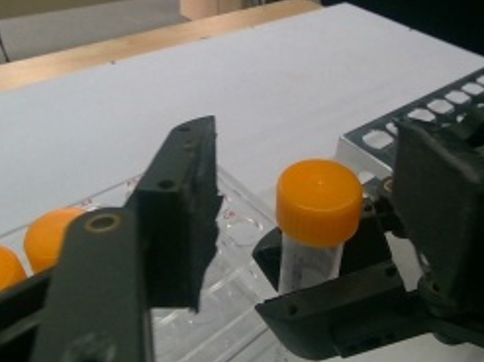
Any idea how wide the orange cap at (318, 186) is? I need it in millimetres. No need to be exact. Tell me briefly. Best guess: 20 millimeters.
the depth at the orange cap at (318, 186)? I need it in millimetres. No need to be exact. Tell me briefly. About 104 millimeters.
